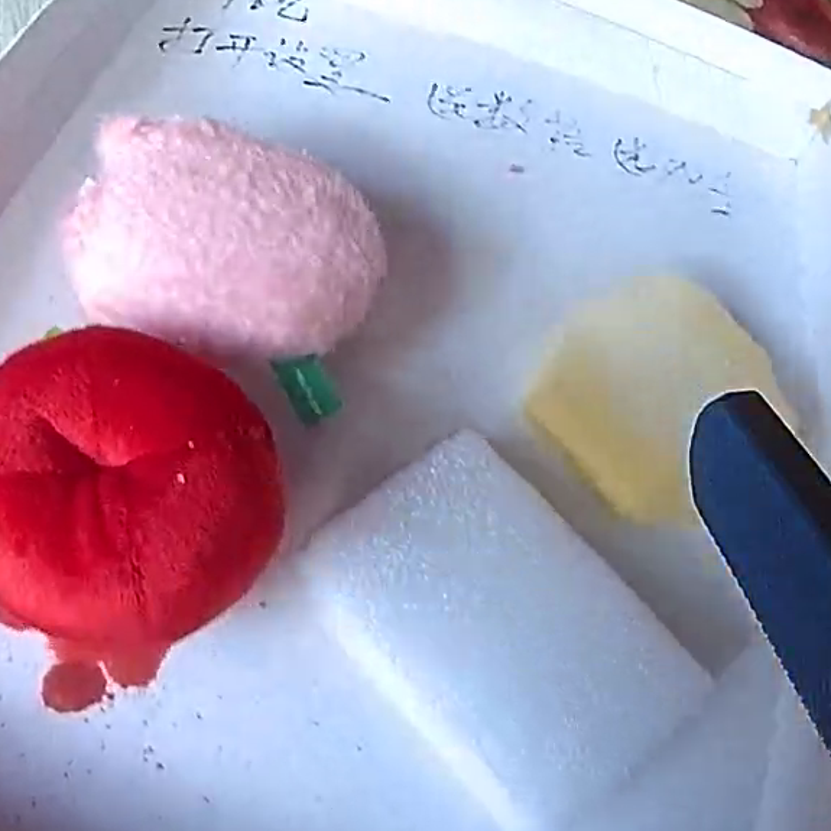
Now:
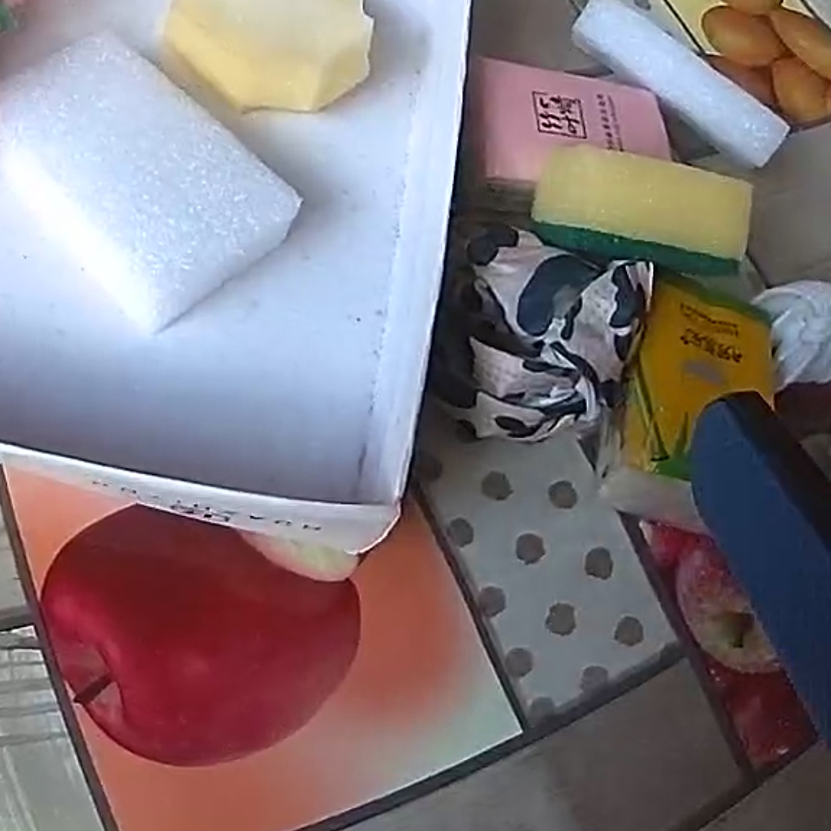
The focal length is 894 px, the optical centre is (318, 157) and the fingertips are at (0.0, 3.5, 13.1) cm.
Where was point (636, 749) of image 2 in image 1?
out of view
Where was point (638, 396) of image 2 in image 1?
out of view
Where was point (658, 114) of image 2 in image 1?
out of view
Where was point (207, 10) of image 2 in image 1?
[587, 387]
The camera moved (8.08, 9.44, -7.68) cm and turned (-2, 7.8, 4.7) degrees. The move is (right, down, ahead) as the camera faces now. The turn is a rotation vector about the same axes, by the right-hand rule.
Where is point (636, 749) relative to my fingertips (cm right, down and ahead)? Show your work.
Same point in image 1: out of view, so can't triangulate
Depth ~ 18.8 cm
Right of the camera ~ 8.5 cm
Down from the camera ~ 15.8 cm
Offset = (right, down, depth) - fingertips = (8.5, 15.8, 18.8) - (0.0, 3.5, 13.1) = (8.5, 12.3, 5.7) cm
Between the fingers? no
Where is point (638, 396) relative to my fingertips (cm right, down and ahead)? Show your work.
Same point in image 1: out of view, so can't triangulate
Depth ~ 22.8 cm
Right of the camera ~ 8.8 cm
Down from the camera ~ 6.6 cm
Offset = (right, down, depth) - fingertips = (8.8, 6.6, 22.8) - (0.0, 3.5, 13.1) = (8.8, 3.1, 9.7) cm
Between the fingers? no
